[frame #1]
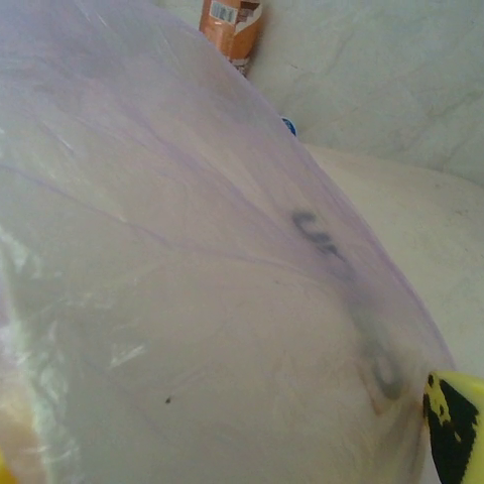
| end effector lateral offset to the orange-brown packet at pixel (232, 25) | Left: 0.029 metres |
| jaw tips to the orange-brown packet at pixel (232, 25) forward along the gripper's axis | 0.369 metres |
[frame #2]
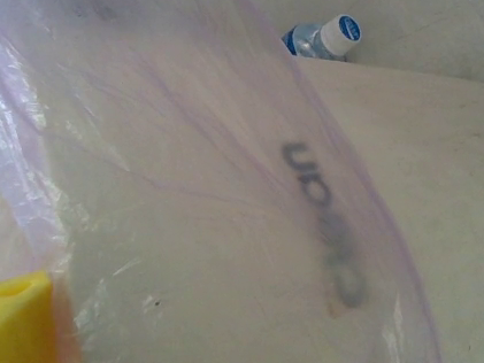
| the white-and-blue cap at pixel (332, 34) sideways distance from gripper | Right: 0.027 metres |
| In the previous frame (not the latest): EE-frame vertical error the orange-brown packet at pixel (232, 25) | Up: 0.093 metres |
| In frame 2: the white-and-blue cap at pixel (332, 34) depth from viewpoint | 0.394 metres |
